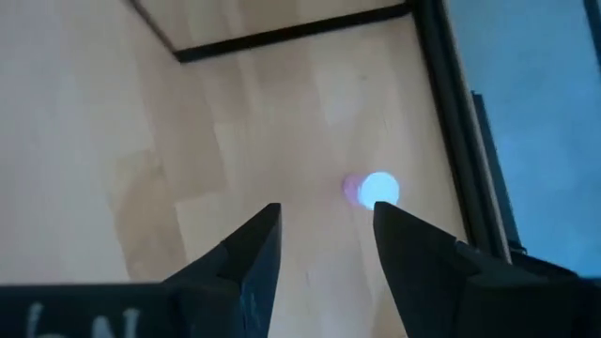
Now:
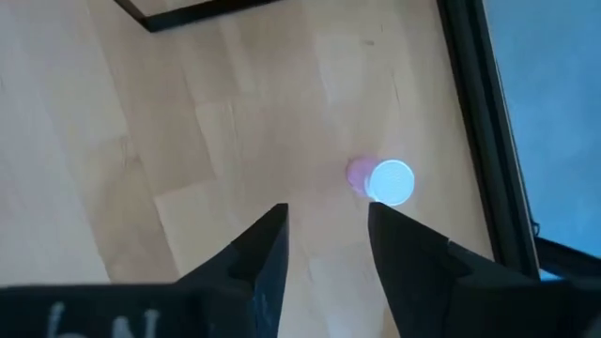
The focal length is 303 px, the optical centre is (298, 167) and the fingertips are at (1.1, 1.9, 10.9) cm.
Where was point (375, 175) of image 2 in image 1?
[366, 184]
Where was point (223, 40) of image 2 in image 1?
[239, 71]
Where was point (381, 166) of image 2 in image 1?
[371, 177]
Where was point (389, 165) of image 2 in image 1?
[378, 176]
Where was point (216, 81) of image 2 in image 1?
[232, 104]
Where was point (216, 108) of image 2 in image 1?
[231, 127]
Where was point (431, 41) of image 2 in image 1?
[416, 81]
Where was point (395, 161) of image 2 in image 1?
[383, 174]
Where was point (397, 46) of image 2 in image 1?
[387, 82]
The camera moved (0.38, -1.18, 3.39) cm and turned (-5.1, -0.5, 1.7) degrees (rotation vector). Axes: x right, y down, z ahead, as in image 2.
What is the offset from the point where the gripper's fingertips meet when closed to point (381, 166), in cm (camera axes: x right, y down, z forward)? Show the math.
Same point in image 1: (371, 177)
Lens distortion: small
Corrected for the turn = (371, 177) rotated by (5.1, 0.5, -1.7) degrees = (374, 148)
Shift in y = 148 - 166 = -18 px
Pixels from centre = 148 - 167 = -19 px
Depth = (focal length × move down - pixels from centre × move ahead) / shift = (303 × (-1.18) - (-19) × 3.39) / (-18) = (-357.54 - (-64.41)) / (-18) = -293.13 / (-18) = 16.3 cm
Right of the camera = (x - centre x) × depth / focal length = (381 - 298) × 16.3 / 303 = 4.5 cm
Down from the camera = (y - centre y) × depth / focal length = (166 - 167) × 16.3 / 303 = -0.1 cm
From the fingertips = (right, down, depth) - fingertips = (4.5, -0.1, 16.3) - (1.1, 1.9, 10.9) = (3.4, -2.0, 5.4) cm
Would the fingertips close on that exact spot? no
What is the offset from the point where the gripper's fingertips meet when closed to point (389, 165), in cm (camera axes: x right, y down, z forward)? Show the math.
Same point in image 1: (378, 176)
Lens distortion: small
Corrected for the turn = (378, 176) rotated by (5.1, 0.5, -1.7) degrees = (381, 147)
Shift in y = 147 - 165 = -18 px
Pixels from centre = 147 - 167 = -20 px
Depth = (focal length × move down - pixels from centre × move ahead) / shift = (303 × (-1.18) - (-20) × 3.39) / (-18) = (-357.54 - (-67.8)) / (-18) = -289.74 / (-18) = 16.1 cm
Right of the camera = (x - centre x) × depth / focal length = (389 - 298) × 16.1 / 303 = 4.8 cm
Down from the camera = (y - centre y) × depth / focal length = (165 - 167) × 16.1 / 303 = -0.1 cm
From the fingertips = (right, down, depth) - fingertips = (4.8, -0.1, 16.1) - (1.1, 1.9, 10.9) = (3.7, -2.0, 5.2) cm
Would the fingertips close on that exact spot? no
